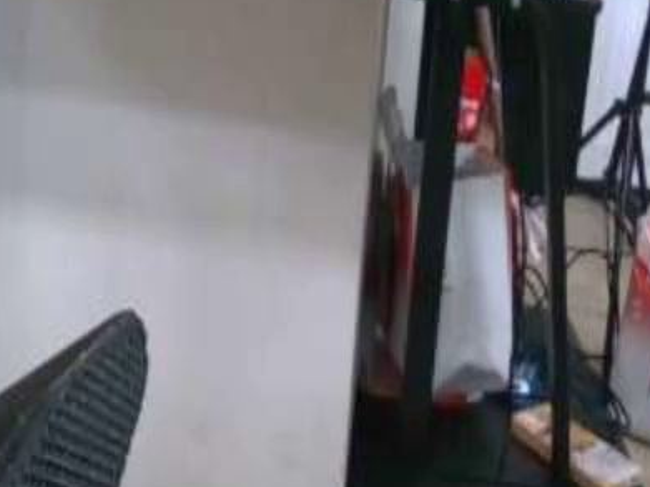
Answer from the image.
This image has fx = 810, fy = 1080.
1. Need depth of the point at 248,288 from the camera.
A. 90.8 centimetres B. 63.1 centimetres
A.
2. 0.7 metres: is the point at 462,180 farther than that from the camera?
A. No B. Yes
B.
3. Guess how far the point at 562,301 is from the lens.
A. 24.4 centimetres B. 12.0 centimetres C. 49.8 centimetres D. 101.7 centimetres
D.
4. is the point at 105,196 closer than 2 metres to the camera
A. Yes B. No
A.
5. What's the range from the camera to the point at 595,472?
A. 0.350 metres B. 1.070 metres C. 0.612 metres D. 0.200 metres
B.
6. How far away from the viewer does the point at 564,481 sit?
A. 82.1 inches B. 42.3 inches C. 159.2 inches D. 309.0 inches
B.
